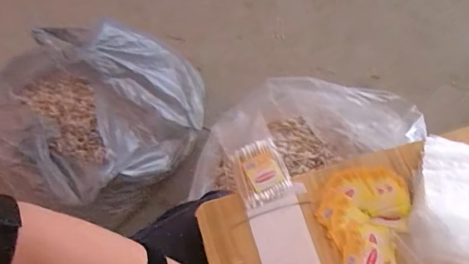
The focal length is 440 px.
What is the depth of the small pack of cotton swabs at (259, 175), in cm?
52.1
